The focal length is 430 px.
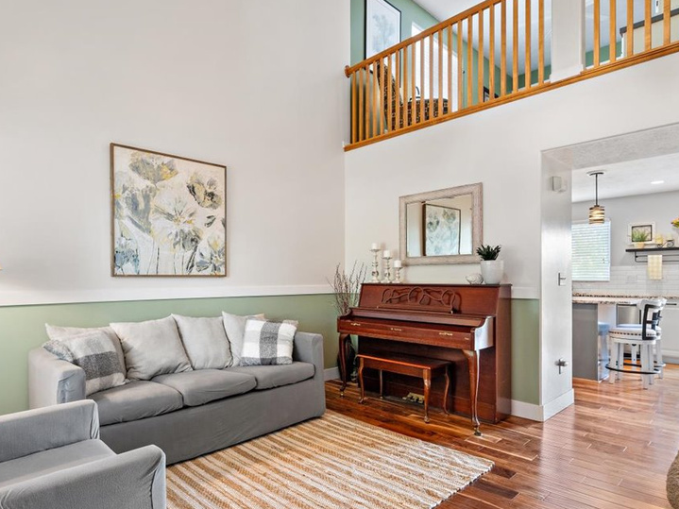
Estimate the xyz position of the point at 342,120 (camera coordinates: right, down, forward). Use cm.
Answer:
(0, -155, 511)

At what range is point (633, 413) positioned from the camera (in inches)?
150

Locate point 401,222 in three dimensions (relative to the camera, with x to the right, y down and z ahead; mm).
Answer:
(611, -317, 4491)

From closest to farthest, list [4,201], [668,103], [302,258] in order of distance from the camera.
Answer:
[4,201]
[668,103]
[302,258]

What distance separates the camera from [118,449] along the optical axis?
2.23 metres

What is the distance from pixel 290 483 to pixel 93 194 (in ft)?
7.98

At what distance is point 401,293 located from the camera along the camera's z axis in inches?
159

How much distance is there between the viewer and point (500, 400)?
11.6ft

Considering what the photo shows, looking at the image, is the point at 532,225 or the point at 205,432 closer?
the point at 205,432

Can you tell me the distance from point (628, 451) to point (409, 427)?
55.1 inches

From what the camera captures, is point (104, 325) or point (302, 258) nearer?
point (104, 325)

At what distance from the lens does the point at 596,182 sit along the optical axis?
6179mm

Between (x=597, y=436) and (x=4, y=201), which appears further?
(x=597, y=436)

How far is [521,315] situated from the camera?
146 inches

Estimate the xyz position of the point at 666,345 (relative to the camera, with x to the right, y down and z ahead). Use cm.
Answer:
(458, 131, 651)

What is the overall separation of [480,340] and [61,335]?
295cm

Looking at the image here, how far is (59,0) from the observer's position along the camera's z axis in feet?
9.65

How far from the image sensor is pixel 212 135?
3801 mm

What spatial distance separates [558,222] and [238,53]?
328cm

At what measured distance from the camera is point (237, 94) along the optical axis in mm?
4035

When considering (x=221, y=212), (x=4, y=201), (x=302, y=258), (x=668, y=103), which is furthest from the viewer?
(x=302, y=258)

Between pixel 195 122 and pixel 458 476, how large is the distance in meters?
3.34

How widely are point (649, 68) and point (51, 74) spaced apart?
4.13m
